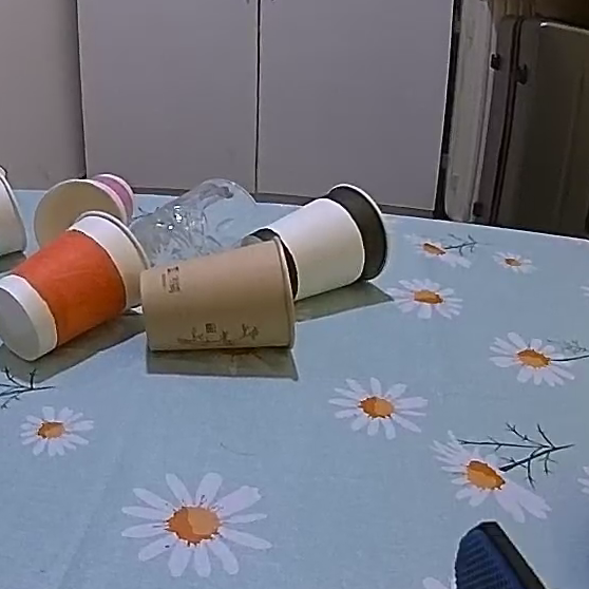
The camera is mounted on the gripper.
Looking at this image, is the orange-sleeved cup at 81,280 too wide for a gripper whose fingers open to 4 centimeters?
yes
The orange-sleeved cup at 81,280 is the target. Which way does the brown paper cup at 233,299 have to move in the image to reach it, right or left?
left
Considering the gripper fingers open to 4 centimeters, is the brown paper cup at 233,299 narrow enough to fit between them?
no
